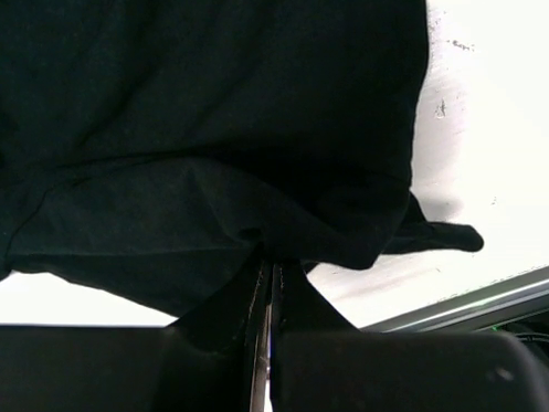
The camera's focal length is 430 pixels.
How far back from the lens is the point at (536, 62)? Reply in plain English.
17.1 cm from the camera.
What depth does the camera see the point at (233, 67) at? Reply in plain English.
17.2 cm.
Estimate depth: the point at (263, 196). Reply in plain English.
Depth: 16.8 cm.
